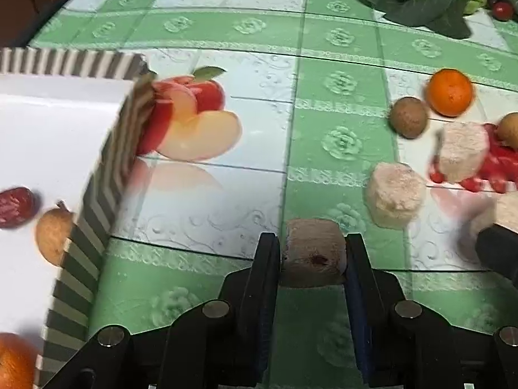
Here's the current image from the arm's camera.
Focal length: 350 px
If the gripper ignored the item closer to the image's bottom edge, which of the small orange fruit at column 448, row 90 or the red date would it pick?
the small orange fruit
Relative to the pale cut fruit chunk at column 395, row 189, is the camera's pointing error a leftward one?
yes
In image pixel coordinates, with x growing rightward, does the small orange fruit at column 448, row 90 have a larger x value than the red date?
yes
Scanning the image like a line of English text, which would you come to first, the small orange fruit at column 448, row 90 or the red date?
the red date
Rotate the picture 90 degrees anticlockwise: which edge, bottom or top, is the pale cut fruit chunk now closer to?
top
After applying np.flipud to the image, which would appear lower, the pale cut fruit chunk or the small orange fruit at column 448, row 90?
the small orange fruit
